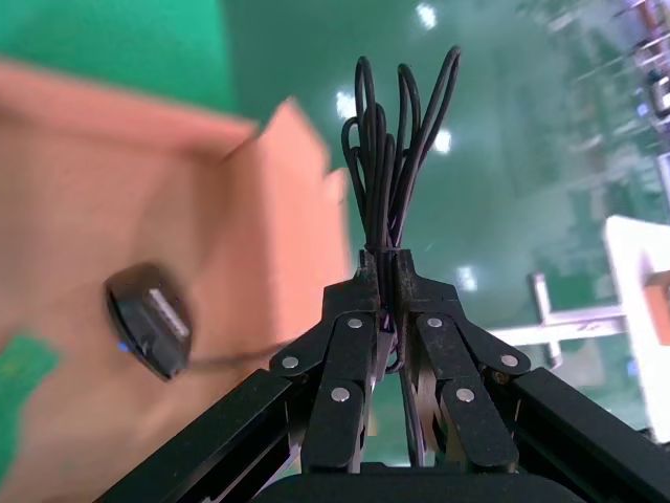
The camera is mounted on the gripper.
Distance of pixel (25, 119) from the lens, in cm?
Pixel (25, 119) sits about 31.0 cm away.

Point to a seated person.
I don't see the seated person anywhere in the frame.

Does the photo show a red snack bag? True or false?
false

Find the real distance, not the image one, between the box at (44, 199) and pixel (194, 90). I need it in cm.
It comes to 16.4 cm.

